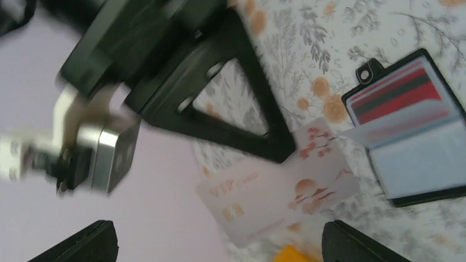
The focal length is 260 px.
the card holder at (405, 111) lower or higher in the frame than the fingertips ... higher
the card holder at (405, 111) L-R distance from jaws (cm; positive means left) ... -19.8
